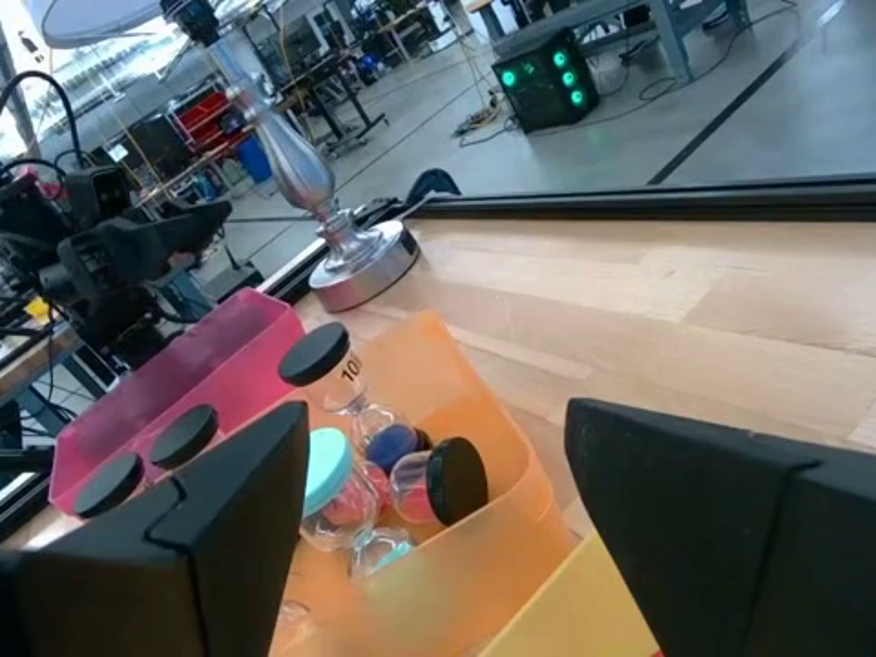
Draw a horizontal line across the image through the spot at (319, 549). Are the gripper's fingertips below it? No.
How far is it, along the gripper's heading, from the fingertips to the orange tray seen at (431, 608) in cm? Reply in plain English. Still 8 cm.
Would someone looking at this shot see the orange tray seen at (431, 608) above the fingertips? No.
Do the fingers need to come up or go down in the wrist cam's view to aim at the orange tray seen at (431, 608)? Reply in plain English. The answer is down.
